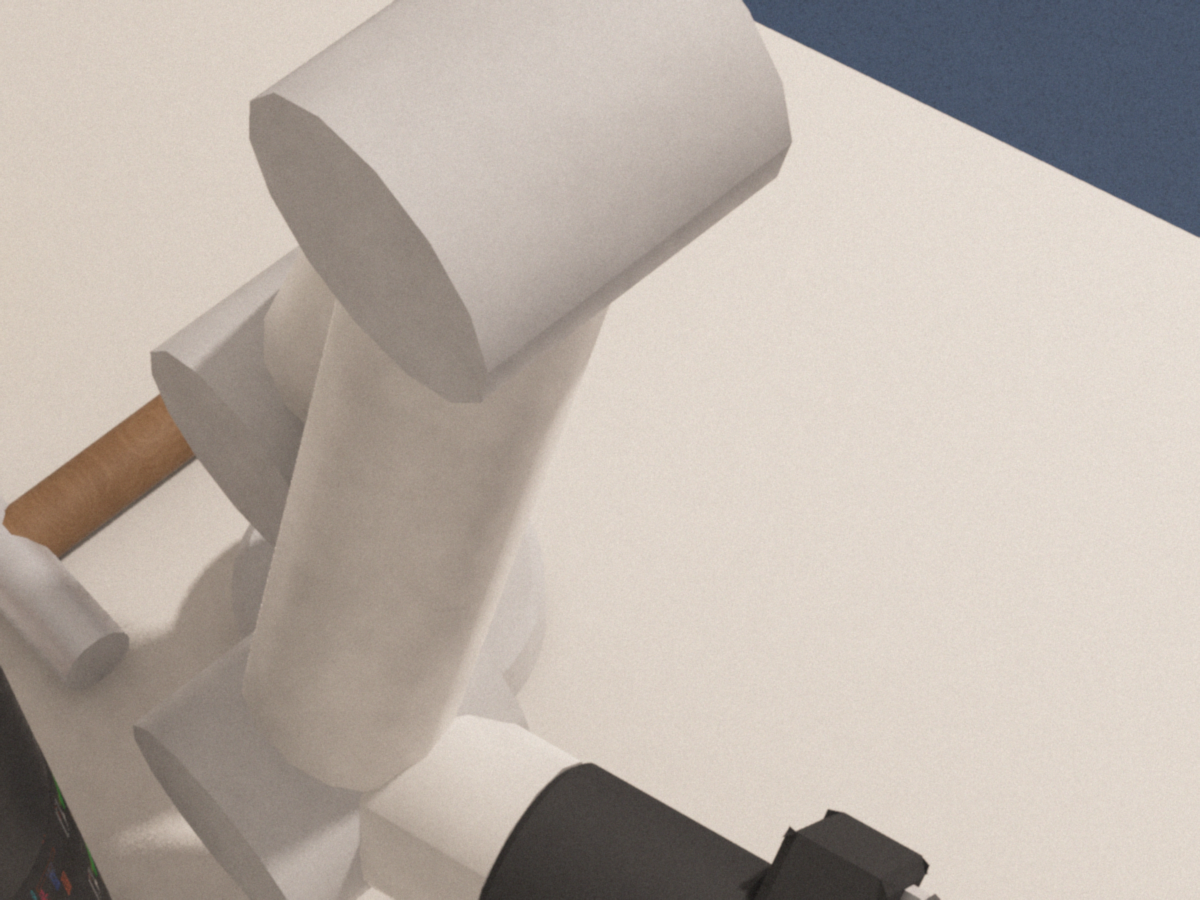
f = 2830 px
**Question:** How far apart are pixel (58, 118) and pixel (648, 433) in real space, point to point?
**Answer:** About 10.4 in.

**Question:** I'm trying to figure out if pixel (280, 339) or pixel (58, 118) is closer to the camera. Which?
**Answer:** Pixel (280, 339).

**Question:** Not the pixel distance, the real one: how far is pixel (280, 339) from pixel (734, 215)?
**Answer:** About 13.0 in.

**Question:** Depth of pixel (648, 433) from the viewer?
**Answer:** About 39.9 in.

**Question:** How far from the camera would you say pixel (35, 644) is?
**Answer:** About 37.7 in.

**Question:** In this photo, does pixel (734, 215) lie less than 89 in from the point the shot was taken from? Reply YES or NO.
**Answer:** YES.

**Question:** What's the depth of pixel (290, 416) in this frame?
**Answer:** About 31.1 in.

